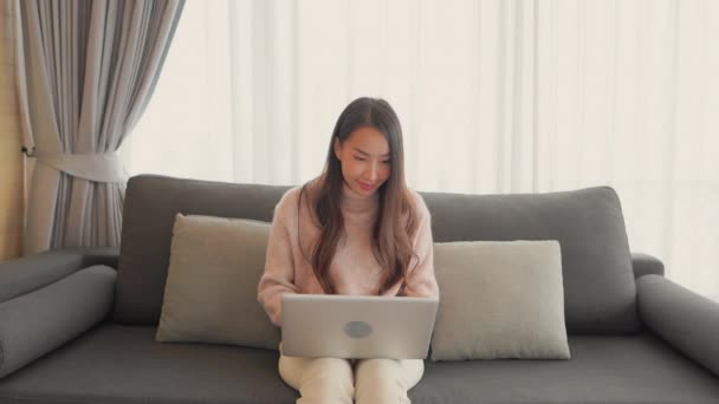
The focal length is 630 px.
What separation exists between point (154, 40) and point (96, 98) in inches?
13.0

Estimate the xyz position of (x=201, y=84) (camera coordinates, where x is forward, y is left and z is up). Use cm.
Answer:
(277, 69, 51)

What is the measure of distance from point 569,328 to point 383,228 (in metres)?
0.80

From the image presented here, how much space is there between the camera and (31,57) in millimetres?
2555

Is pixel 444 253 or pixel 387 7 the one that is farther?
pixel 387 7

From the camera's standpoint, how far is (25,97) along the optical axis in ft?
8.37

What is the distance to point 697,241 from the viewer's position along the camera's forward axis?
2.88 metres

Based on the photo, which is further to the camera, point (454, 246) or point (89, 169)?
point (89, 169)

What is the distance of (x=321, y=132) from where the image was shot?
2.76 metres

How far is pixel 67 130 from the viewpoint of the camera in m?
2.57

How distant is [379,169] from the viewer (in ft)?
5.80

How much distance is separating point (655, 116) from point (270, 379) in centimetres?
208

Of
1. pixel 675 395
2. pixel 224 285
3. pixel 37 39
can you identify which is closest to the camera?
pixel 675 395

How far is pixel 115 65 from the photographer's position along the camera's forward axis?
8.48 feet

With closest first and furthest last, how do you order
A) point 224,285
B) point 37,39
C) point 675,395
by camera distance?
point 675,395 < point 224,285 < point 37,39

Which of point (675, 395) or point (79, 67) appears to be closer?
point (675, 395)

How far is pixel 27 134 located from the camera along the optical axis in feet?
8.49

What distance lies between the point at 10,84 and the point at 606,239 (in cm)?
237

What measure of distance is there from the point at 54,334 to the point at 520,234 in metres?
1.52

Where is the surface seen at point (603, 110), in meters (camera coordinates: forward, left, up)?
(2.79, -1.07, 0.40)

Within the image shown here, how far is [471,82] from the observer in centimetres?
278

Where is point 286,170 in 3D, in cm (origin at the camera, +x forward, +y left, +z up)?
(280, 32, 14)

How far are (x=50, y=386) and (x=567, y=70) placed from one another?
232 cm
